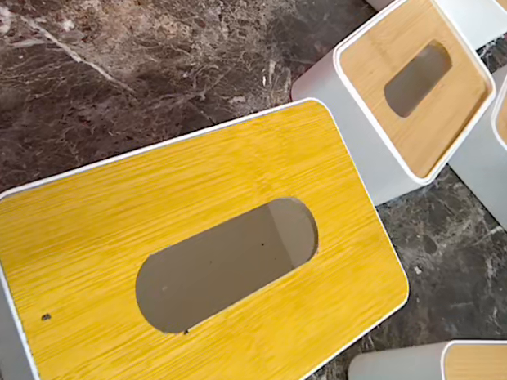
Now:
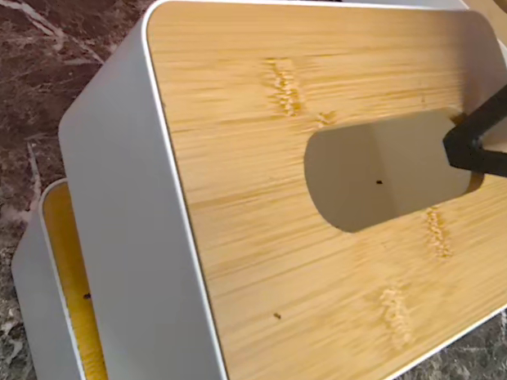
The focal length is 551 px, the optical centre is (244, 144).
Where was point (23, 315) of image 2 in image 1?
out of view
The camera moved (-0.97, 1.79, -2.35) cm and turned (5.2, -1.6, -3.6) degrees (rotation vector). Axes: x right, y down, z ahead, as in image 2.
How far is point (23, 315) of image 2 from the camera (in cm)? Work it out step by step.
In image 1: out of view, so can't triangulate
Depth by eye ≈ 30.4 cm
